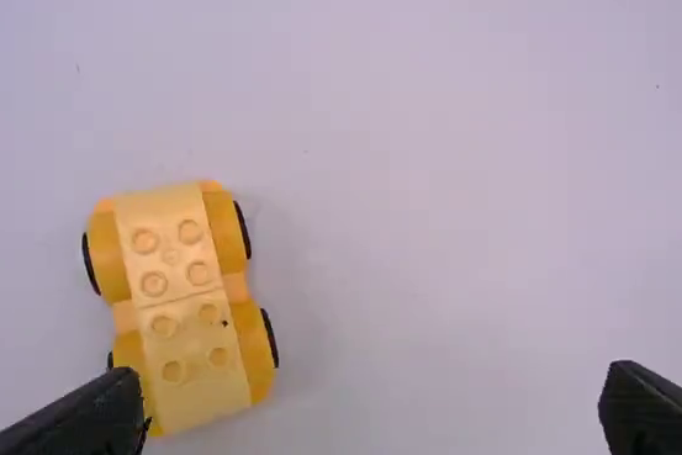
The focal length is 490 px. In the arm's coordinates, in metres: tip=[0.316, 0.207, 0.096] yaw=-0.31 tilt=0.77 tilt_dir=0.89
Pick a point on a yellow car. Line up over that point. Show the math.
Yellow car: pixel (165, 252)
Where the gripper would land: (279, 364)
Offset right in the image ≈ -0.049 m
Offset up in the image ≈ 0.042 m
Image right, in the arm's axes = (cos(yaw), sin(yaw)) = (cos(-0.31), sin(-0.31)) = (0.952, -0.305)
Image up, in the arm's axes = (-sin(yaw), cos(yaw)) = (0.305, 0.952)
Move = offset right * image right + offset up * image up = -0.049 * (0.952, -0.305) + 0.042 * (0.305, 0.952) = (-0.034, 0.055) m
Target = tip + move = (0.316, 0.207) + (-0.034, 0.055) = (0.282, 0.262) m
Length of the move = sqrt((-0.034)^2 + 0.055^2) = 0.065 m
Already lined up (within 0.02 m)? 0.065 >= 0.02, so no
